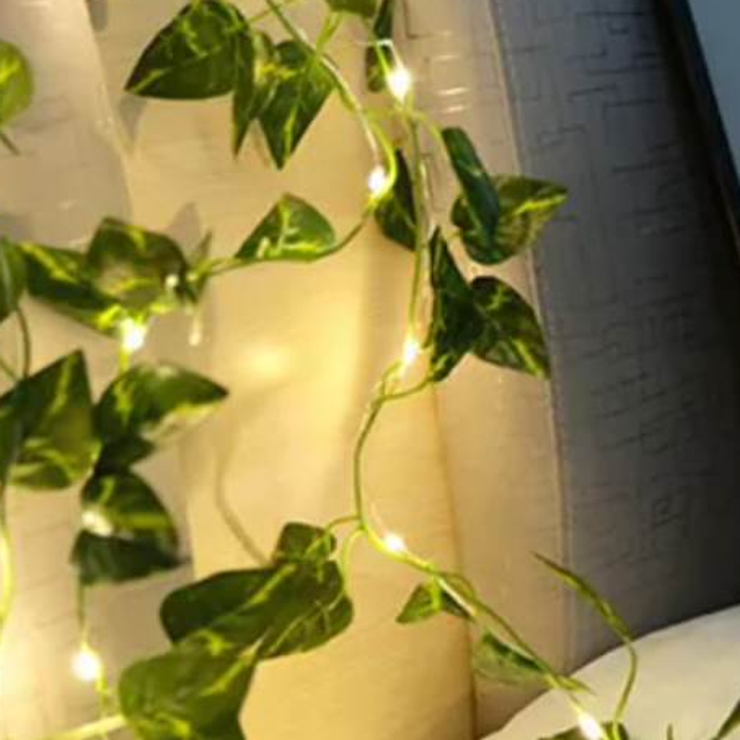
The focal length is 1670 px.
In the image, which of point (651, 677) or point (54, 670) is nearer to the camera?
point (54, 670)

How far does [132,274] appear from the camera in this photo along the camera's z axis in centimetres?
68

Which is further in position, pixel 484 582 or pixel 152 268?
pixel 484 582

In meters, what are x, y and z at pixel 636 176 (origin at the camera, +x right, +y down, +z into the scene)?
(0.15, -0.11, 0.91)

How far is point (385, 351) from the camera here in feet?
2.85

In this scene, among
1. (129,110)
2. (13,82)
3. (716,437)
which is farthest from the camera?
(716,437)

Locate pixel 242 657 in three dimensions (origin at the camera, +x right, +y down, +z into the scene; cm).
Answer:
(-5, 10, 63)

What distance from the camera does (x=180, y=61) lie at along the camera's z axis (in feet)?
2.48

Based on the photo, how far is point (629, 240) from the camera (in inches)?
35.4

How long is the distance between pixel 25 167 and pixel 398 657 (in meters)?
0.34

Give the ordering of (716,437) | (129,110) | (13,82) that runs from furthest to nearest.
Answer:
1. (716,437)
2. (129,110)
3. (13,82)

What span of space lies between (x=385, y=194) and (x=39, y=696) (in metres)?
0.30

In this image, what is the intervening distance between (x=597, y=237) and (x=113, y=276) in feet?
1.01

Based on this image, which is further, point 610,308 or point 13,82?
point 610,308

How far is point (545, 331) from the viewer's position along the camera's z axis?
0.86 m

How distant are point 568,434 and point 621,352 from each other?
0.06 m

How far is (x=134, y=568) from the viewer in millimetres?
618

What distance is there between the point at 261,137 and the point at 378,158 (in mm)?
70

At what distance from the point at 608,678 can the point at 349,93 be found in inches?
12.7

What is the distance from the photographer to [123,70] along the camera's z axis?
768 millimetres

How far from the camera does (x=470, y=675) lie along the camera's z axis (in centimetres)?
91

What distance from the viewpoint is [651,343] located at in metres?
0.91

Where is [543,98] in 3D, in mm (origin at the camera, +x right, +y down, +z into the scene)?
(90, -140, 857)
